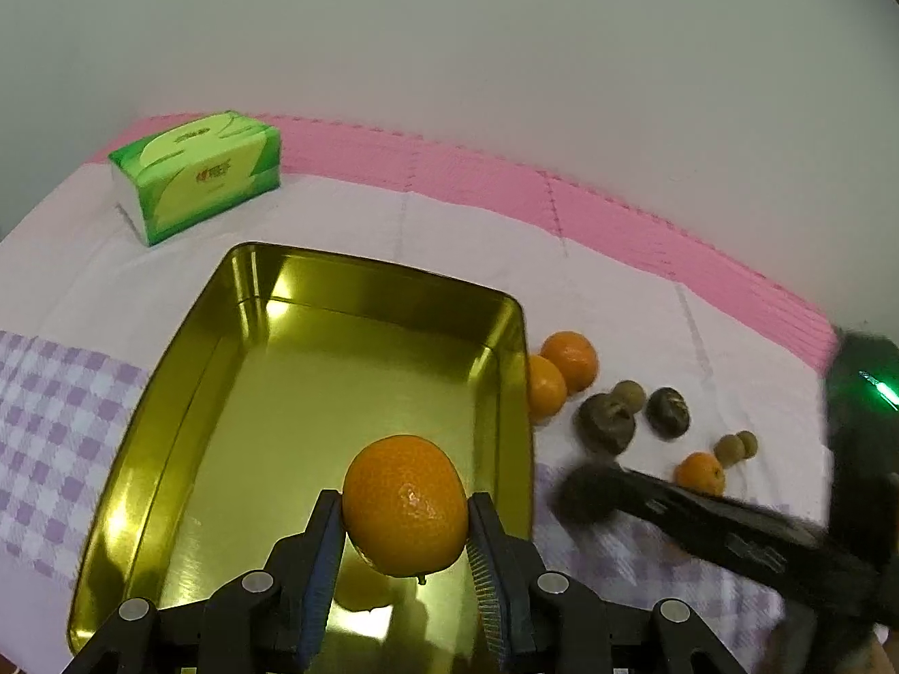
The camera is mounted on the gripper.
To put the orange at pixel 402,502 where the green tissue pack is, should it go right or left in the photo? left
Should the orange at pixel 402,502 go down or up in the frame in order to reach the green tissue pack? up
right or left: where does the green tissue pack have to go to get to the dark brown round fruit at pixel 667,410? right
Image-space vertical direction needed to move the dark brown round fruit at pixel 667,410 onto the green tissue pack: up or down? up
If the fingers spread to 7 centimeters, is the orange at pixel 402,502 too wide for them? Return a boolean. False
If the gripper picked up the green tissue pack, would it bring it closer to the camera or farther from the camera to place it at the orange at pixel 402,502? closer
